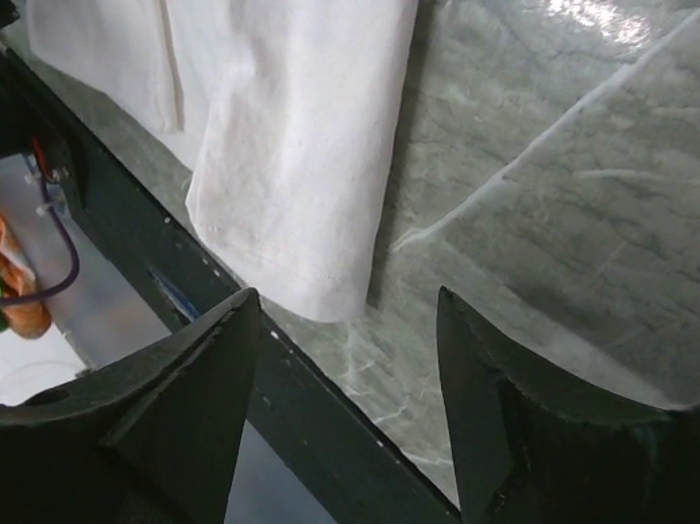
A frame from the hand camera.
The along-axis distance from the fingertips to the white cloth near x=287, y=8 works out to three inches.
In this image, the white cloth near x=287, y=8 sits on the gripper's left.
